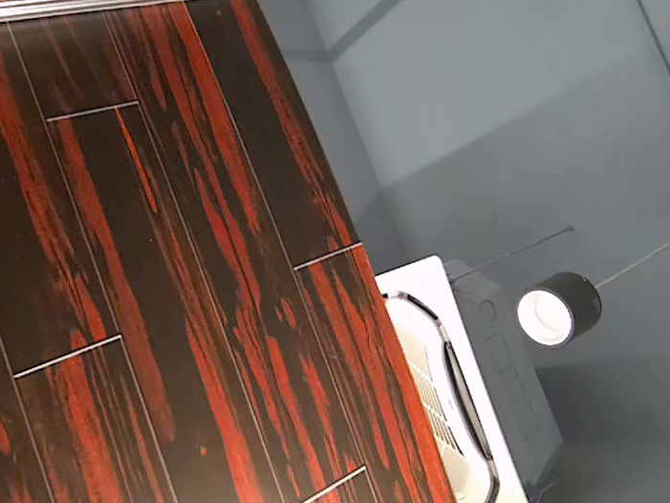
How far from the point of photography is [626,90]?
2564 mm

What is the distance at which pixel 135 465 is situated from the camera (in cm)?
59.8

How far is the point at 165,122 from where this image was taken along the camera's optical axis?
713 mm

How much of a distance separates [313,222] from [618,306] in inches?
87.91

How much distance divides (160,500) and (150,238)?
250 mm

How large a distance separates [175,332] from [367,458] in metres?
0.267

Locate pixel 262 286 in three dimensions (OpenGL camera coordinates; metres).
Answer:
(-0.086, -0.038, -0.732)

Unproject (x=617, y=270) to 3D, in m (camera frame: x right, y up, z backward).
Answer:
(1.008, -0.068, -2.716)

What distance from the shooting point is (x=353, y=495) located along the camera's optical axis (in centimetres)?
74.0

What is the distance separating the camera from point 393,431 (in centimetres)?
79.3

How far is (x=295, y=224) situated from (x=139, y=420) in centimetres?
29.0

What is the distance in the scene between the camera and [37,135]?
0.619 meters

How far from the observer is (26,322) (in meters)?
0.565

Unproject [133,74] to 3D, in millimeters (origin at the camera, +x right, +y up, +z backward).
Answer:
(-231, 189, -706)

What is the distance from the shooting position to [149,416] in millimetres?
617

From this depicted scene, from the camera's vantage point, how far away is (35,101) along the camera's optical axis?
0.626 m
